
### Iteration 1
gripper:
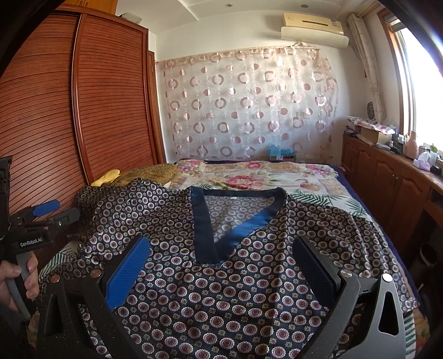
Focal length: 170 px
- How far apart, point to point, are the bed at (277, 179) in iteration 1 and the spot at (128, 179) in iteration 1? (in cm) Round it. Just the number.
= 98
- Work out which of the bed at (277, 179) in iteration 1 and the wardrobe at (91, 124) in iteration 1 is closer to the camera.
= wardrobe

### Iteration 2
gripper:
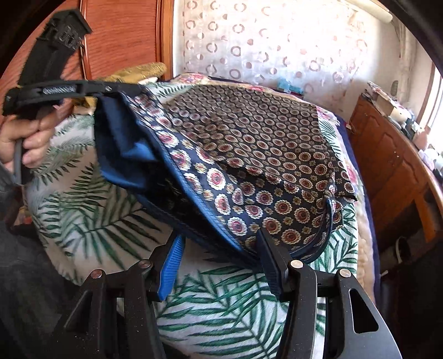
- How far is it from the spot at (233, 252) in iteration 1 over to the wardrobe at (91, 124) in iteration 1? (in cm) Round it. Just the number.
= 101
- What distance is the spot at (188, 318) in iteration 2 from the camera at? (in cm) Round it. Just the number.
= 11
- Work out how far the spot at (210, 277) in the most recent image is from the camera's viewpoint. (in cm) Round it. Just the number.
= 14
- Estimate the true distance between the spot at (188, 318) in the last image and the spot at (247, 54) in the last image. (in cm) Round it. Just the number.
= 231
